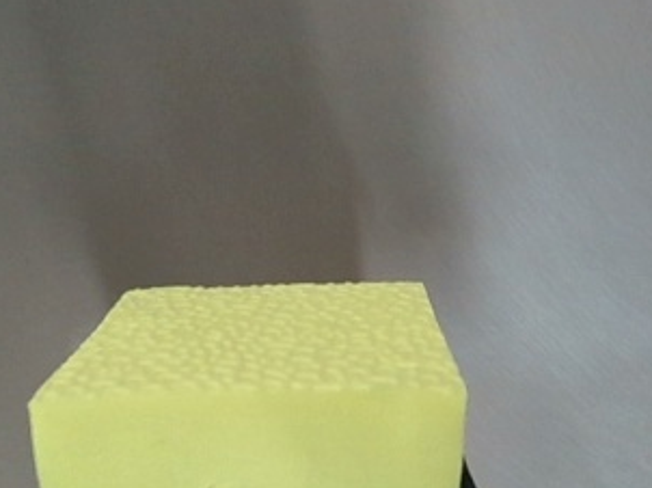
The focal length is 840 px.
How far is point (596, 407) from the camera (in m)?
0.224
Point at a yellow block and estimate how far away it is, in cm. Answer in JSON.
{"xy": [249, 448], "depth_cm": 11.0}
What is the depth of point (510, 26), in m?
0.218
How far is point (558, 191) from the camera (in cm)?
22.1
